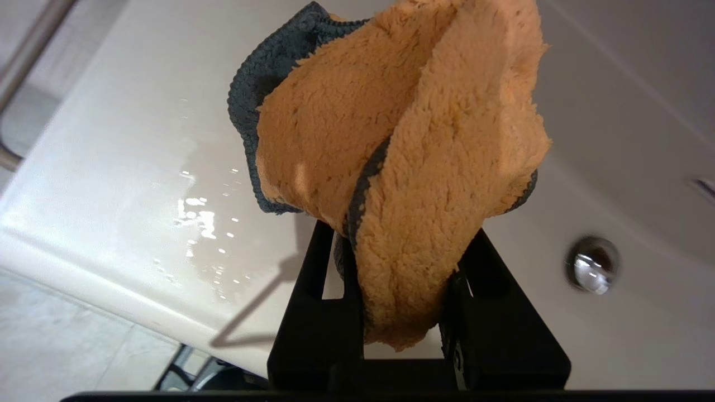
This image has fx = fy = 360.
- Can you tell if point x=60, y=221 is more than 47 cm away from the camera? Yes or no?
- No.
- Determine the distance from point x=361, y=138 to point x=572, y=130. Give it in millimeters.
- 390 mm.
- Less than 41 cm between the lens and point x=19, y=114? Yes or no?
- Yes.
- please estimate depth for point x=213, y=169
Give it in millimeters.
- 270 mm.
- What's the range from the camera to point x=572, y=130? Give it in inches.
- 15 in.
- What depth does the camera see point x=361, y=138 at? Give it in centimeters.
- 8 cm.
